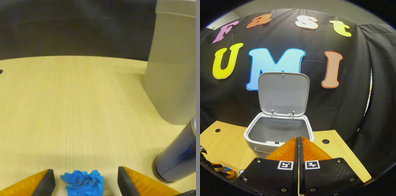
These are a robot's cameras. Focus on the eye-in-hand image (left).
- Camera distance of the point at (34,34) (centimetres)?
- 46.4cm or so.
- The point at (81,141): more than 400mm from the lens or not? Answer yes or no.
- no
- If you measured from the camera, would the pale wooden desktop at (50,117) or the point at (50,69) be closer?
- The pale wooden desktop at (50,117) is in front.
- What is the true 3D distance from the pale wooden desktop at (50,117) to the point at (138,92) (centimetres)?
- Roughly 23.1cm in a straight line.
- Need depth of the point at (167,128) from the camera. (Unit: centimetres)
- 24.9cm or so.
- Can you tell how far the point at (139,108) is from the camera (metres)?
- 0.295m or so.
